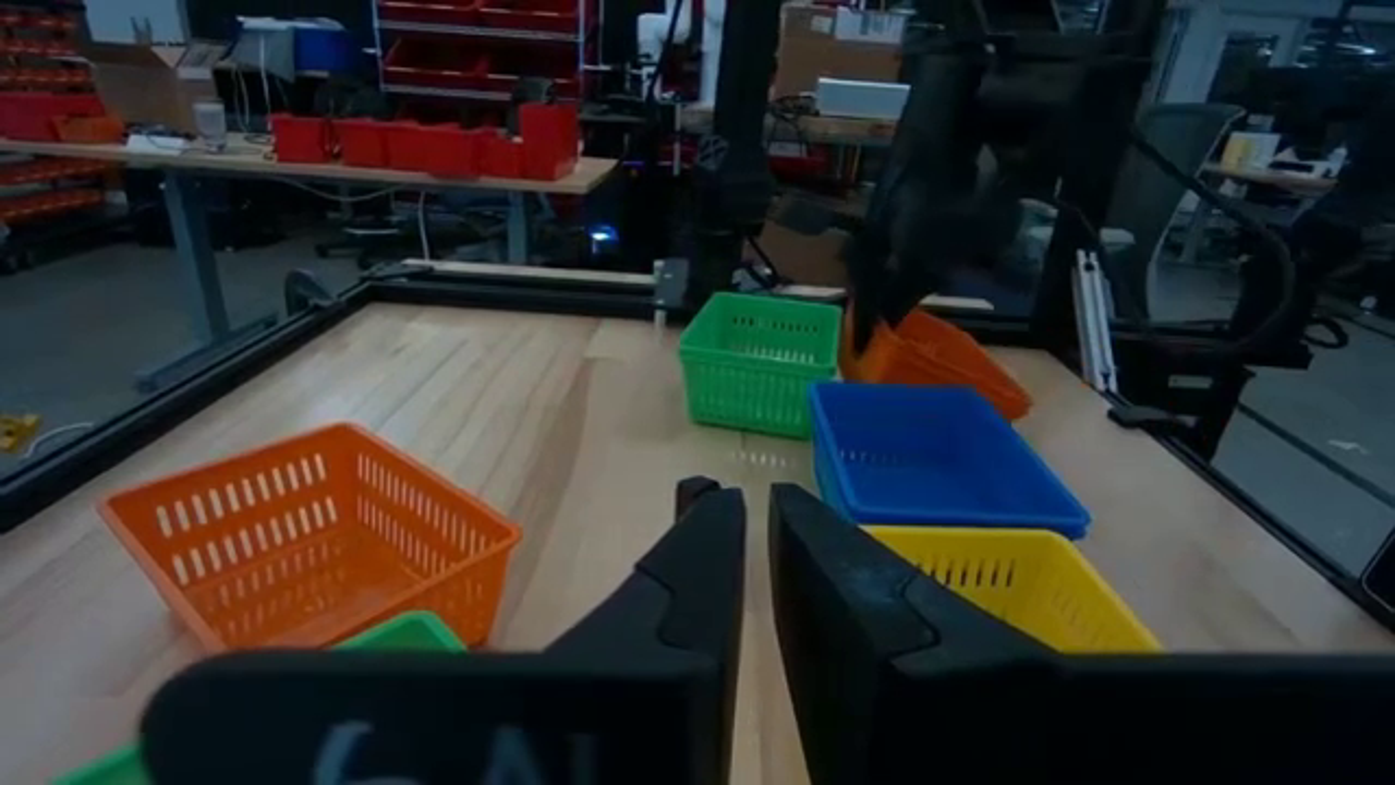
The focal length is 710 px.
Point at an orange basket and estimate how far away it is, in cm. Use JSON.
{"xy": [308, 537], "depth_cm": 36.9}
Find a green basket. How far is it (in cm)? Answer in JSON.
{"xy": [737, 373], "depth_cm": 52.2}
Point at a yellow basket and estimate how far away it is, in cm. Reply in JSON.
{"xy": [1014, 570], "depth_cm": 31.7}
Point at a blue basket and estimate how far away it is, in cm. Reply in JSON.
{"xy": [923, 459], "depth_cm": 48.2}
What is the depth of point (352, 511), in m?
0.384
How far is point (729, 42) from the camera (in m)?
0.628
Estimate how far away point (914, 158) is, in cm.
45.2
